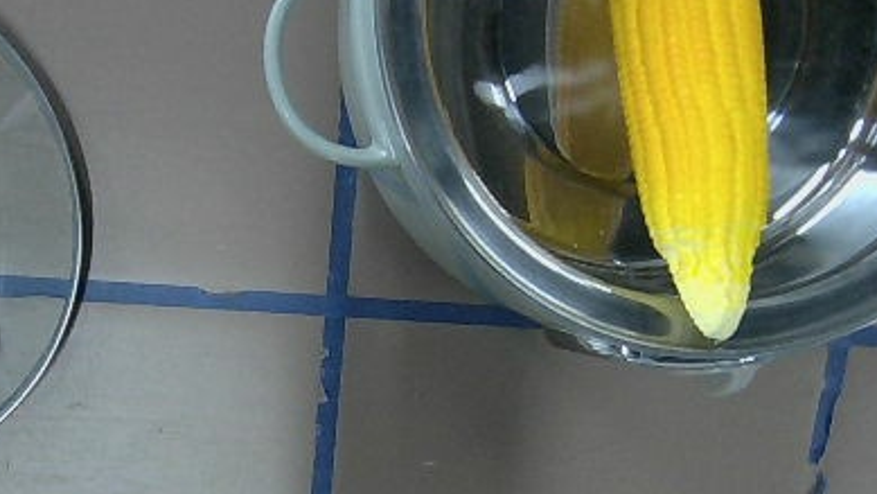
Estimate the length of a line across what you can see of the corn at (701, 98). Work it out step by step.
Actual span ≈ 4.6 cm
Opposite edges: (625, 107), (764, 91)
Span in pixels = √((764 − 625)² + (107 − 91)²) = 140 px
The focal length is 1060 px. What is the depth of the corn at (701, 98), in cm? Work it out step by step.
Distance from the camera = focal length × actual span ÷ span in pixels = 1060 × 4.6 ÷ 140 = 34.8 cm
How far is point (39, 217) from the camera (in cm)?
47.2
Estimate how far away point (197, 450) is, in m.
0.497
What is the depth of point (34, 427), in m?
0.494
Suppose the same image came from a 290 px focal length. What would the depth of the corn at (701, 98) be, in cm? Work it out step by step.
Distance from the camera = focal length × actual span ÷ span in pixels = 290 × 4.6 ÷ 140 = 9.5 cm
